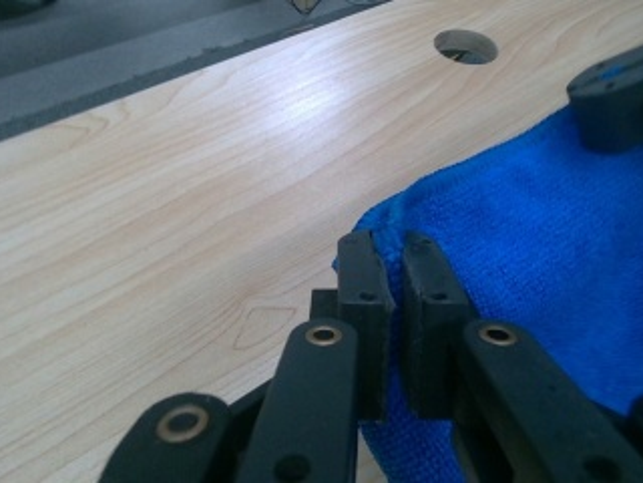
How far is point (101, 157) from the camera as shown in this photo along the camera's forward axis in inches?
9.81

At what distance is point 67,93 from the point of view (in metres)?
1.200

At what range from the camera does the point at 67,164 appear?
246mm

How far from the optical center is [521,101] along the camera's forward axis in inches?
11.40

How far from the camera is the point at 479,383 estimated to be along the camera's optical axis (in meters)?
0.062

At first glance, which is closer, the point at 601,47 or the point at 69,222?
the point at 69,222

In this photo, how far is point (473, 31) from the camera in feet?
1.126

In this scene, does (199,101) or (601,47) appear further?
(601,47)

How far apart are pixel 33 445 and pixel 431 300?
164 mm

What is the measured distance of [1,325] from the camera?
189mm

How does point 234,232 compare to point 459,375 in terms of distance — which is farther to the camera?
point 234,232

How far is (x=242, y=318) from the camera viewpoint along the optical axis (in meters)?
0.193

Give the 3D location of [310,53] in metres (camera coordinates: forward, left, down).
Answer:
(0.317, 0.008, -0.137)

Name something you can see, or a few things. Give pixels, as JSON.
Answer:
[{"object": "cloth", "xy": [555, 262]}]

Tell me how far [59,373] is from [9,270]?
61 mm

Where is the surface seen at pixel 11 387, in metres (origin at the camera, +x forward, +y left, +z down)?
(0.174, 0.121, 0.057)

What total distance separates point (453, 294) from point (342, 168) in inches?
7.07

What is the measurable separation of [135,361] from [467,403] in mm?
151
